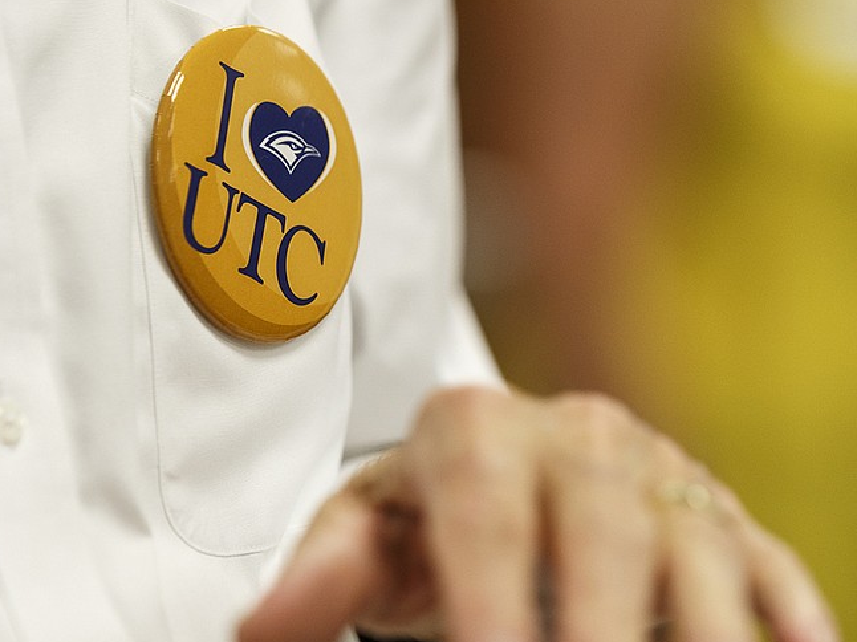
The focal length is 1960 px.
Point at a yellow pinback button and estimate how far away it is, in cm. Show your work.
Pixel: (256, 183)
Opposite edges: (235, 27), (275, 340)
Span in the image = √((275 - 235)² + (340 - 27)²) = 316 px
True span ≈ 7.5 cm
Distance = focal length × true span / span in the image = 1960 × 7.5 / 316 = 46.5 cm
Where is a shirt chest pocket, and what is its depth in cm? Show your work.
Pixel: (208, 374)
Opposite edges: (187, 8), (251, 549)
Span in the image = √((251 - 187)² + (549 - 8)²) = 545 px
True span ≈ 13.0 cm
Distance = focal length × true span / span in the image = 1960 × 13.0 / 545 = 46.8 cm
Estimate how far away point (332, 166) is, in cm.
48.6
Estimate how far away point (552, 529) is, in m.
0.346
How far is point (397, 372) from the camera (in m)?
0.553
